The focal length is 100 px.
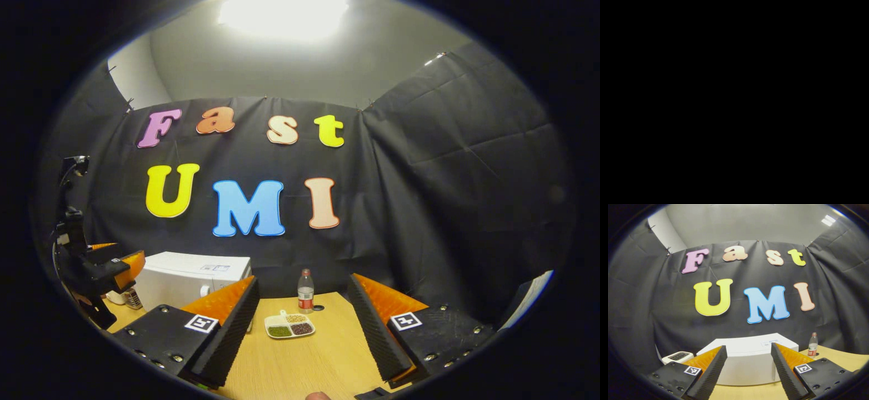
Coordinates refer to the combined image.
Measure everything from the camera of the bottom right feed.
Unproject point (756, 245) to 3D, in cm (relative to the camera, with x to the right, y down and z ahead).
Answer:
(19.9, -78.4, 97.7)

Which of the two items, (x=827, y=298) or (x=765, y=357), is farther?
(x=827, y=298)

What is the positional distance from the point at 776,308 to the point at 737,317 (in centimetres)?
32.9

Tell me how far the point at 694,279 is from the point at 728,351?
76.5 centimetres

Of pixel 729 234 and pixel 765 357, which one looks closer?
pixel 765 357

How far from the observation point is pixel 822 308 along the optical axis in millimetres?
710

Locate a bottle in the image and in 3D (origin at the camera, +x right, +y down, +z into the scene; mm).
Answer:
[812, 345], at (476, 327, 437)

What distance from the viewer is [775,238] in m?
1.664

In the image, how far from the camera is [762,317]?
743mm

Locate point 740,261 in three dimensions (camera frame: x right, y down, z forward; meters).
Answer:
(0.009, -0.454, 0.892)

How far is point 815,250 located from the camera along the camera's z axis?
0.872 m

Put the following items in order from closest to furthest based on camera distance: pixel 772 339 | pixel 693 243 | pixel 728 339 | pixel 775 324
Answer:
pixel 772 339, pixel 728 339, pixel 775 324, pixel 693 243

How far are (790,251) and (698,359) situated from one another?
1.382 meters

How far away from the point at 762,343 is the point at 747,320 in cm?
30.9

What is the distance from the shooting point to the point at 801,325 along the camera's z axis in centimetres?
69.5

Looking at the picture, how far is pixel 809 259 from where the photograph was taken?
934 millimetres

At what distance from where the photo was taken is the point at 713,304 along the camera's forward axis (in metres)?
0.761

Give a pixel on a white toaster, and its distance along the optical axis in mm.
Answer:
(677, 357), 423 mm

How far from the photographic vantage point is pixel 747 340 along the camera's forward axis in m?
0.536

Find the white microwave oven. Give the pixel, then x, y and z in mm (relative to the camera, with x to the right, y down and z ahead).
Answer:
(746, 364), at (28, 291, 316)
